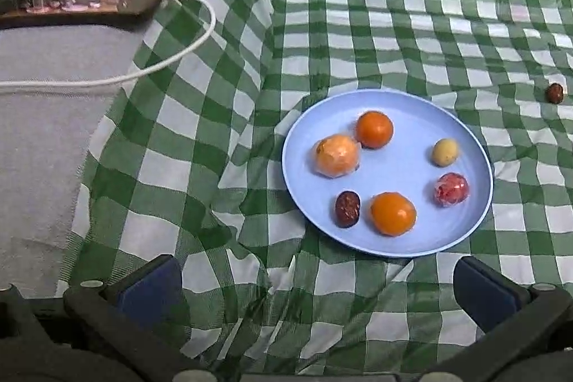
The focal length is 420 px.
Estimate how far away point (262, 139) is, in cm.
42.1
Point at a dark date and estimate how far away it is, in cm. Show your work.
Position in the image: (347, 209)
Edges: (347, 191), (347, 228)
Size in the image = 228 - 191 = 37 px
True size ~ 3.2 cm
Distance = focal length * true size / size in the image = 420 * 3.2 / 37 = 36.3 cm
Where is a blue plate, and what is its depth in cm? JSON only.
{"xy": [406, 241], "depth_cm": 35.2}
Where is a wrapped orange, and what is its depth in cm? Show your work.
Position in the image: (336, 155)
Edges: (313, 161), (359, 149)
Size in the image = sqrt((359 - 313)**2 + (161 - 149)**2) = 48 px
True size ~ 4.4 cm
Distance = focal length * true size / size in the image = 420 * 4.4 / 48 = 38.5 cm
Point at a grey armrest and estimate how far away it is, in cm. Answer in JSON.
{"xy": [12, 143], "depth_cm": 20.6}
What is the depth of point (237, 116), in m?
0.362
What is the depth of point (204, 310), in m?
0.241
